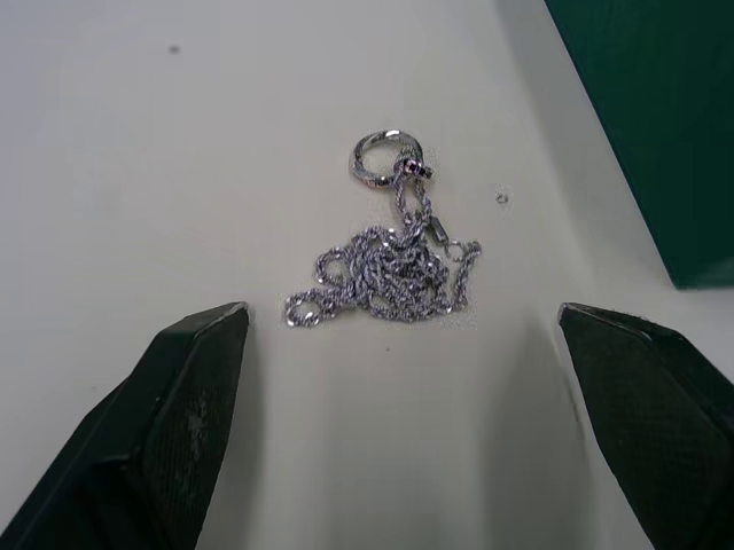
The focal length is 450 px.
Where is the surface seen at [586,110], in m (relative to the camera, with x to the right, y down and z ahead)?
(0.073, -0.055, 0.148)

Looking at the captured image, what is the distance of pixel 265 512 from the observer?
9.1cm

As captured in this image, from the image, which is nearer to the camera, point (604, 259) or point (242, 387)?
point (242, 387)

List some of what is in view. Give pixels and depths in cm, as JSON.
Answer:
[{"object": "table", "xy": [387, 261], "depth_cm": 11.2}]

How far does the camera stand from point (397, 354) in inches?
4.24

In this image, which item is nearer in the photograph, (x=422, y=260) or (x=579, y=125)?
(x=422, y=260)

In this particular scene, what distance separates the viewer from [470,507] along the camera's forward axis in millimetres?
92

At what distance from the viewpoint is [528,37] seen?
164 mm

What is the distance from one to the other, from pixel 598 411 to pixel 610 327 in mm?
17

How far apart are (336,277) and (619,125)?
9.7cm

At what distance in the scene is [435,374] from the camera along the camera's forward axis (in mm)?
106

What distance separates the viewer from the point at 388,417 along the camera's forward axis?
0.330 ft

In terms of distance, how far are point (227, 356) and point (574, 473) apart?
0.253 ft

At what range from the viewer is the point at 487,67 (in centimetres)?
15.5

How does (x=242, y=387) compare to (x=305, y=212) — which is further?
(x=305, y=212)

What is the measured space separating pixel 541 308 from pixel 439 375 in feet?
0.11

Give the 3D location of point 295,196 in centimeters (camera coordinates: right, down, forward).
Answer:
(-2.0, -2.2, 12.5)

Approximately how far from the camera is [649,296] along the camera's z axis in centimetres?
11.7
